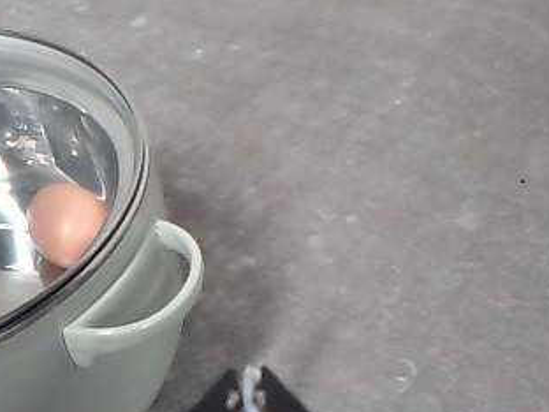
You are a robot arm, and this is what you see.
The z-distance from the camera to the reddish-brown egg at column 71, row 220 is 421 millimetres.
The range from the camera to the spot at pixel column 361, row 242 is 508 millimetres.
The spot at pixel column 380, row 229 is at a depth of 516 millimetres.
